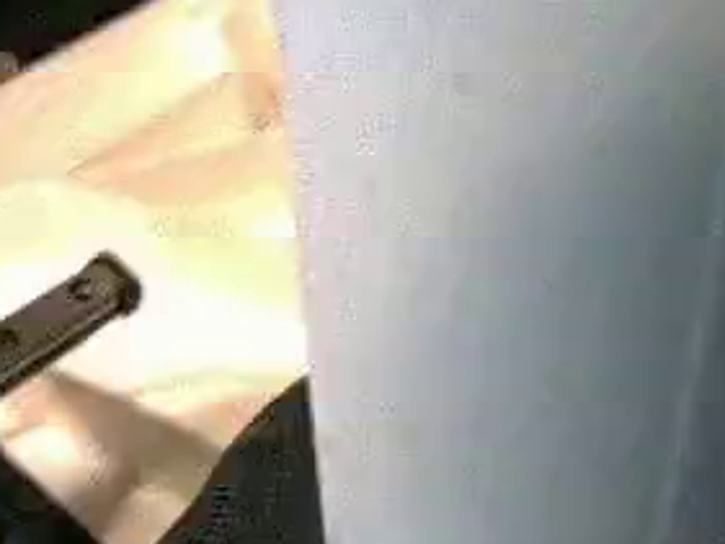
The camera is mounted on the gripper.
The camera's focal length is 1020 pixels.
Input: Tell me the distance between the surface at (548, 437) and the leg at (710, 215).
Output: around 0.015 m
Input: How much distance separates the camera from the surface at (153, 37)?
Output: around 0.575 m
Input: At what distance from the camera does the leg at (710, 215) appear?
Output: around 0.044 m
